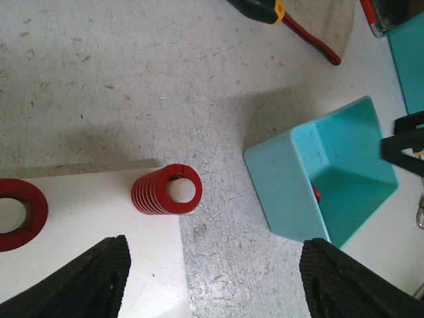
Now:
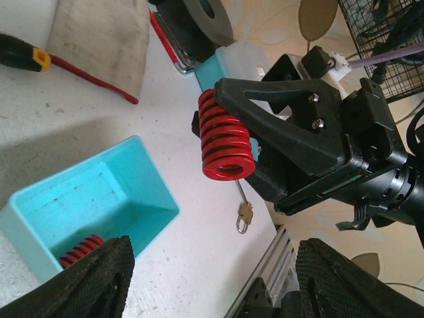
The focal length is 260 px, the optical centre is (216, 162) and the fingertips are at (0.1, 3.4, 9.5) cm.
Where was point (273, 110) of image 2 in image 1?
out of view
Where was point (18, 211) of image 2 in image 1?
[294, 144]
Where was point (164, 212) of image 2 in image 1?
[377, 185]
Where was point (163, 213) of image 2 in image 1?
[376, 185]
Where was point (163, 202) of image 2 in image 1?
[380, 173]
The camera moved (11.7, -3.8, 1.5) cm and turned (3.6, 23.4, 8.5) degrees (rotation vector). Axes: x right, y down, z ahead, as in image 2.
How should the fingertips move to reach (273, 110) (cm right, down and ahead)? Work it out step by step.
Match in image 1: out of view, so can't triangulate
Depth ≈ 16.0 cm
Right of the camera = (x − centre x) × depth / focal length = (273 − 216) × 16.0 / 260 = 3.5 cm
Down from the camera = (y − centre y) × depth / focal length = (110 − 162) × 16.0 / 260 = -3.2 cm
Offset = (right, down, depth) − fingertips = (3.5, -3.2, 16.0) − (0.1, 3.4, 9.5) = (3.4, -6.6, 6.5) cm
Is that point where the fingertips would close? no
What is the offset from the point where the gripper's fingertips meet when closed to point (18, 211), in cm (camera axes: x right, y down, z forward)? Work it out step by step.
Match in image 1: (294, 144)
Lens distortion: small
Corrected for the turn = (294, 144) rotated by (-3.6, -23.4, -8.5) degrees = (184, 158)
Shift in x = 184 − 18 = 166 px
Pixels from centre = 184 − 216 = -32 px
Depth = (focal length × move right − pixels from centre × move ahead) / shift = (260 × 11.7 − (-32) × 1.5) / 166 = (3042 − (-48)) / 166 = 3090 / 166 = 18.6 cm
Right of the camera ≈ -14.4 cm
Down from the camera ≈ 3.6 cm
Offset = (right, down, depth) − fingertips = (-14.4, 3.6, 18.6) − (0.1, 3.4, 9.5) = (-14.5, 0.2, 9.1) cm
Is that point where the fingertips would close? no
